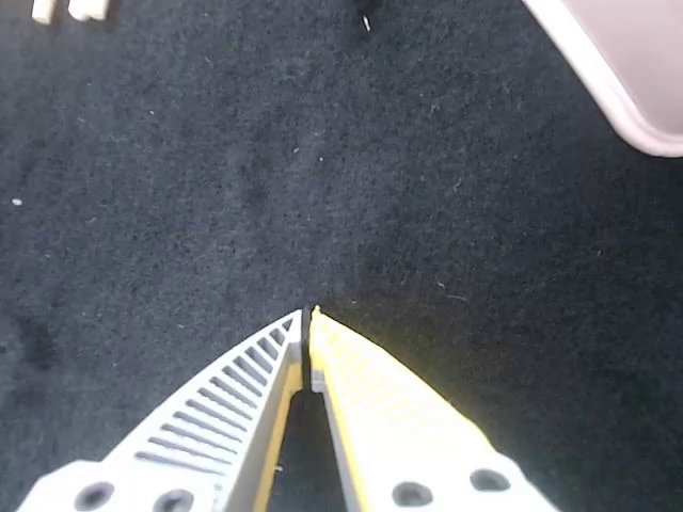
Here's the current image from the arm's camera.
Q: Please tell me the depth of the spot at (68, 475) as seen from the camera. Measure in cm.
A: 7.2 cm
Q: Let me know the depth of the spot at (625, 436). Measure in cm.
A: 13.5 cm
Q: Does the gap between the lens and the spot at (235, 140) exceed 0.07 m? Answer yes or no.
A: yes
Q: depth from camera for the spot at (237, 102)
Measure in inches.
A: 5.6 in
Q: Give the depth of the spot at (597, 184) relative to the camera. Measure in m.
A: 0.140 m
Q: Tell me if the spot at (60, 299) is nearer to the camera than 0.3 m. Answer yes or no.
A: yes
